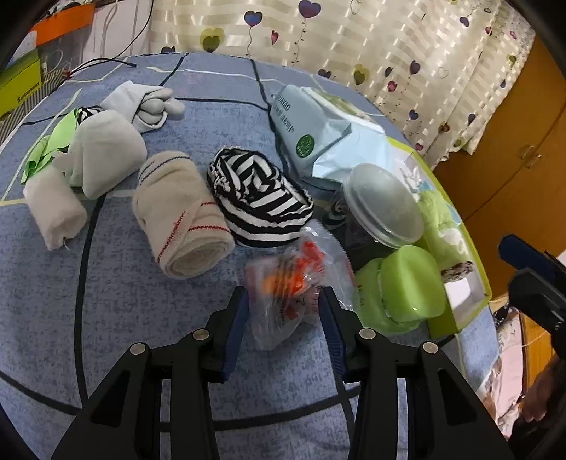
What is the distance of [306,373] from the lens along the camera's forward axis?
11.5 centimetres

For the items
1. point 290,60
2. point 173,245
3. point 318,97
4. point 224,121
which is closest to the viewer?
point 173,245

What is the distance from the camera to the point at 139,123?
159 mm

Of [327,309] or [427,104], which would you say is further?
[427,104]

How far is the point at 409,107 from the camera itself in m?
0.69

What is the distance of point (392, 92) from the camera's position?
0.62 metres

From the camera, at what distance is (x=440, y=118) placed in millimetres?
644

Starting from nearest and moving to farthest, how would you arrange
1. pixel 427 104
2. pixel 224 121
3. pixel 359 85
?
pixel 224 121
pixel 359 85
pixel 427 104

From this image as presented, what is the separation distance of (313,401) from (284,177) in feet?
0.54

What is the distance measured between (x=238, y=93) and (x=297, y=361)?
334 millimetres

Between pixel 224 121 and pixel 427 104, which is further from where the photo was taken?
pixel 427 104

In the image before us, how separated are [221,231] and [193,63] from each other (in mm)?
430

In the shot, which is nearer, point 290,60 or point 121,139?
point 121,139

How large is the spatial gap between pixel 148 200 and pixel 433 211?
0.871ft

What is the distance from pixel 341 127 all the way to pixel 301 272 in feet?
0.42

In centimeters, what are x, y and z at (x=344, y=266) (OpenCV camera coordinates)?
(3.9, 1.8, 12.9)

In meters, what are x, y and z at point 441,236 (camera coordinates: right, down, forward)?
(0.172, -0.001, 0.187)

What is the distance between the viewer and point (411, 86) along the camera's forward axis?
60.0 cm

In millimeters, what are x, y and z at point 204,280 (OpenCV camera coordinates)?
(-47, 27, 126)

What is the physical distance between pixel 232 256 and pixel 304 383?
95 millimetres

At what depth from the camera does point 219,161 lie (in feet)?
0.46

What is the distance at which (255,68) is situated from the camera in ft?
1.21

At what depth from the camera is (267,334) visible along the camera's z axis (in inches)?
4.49
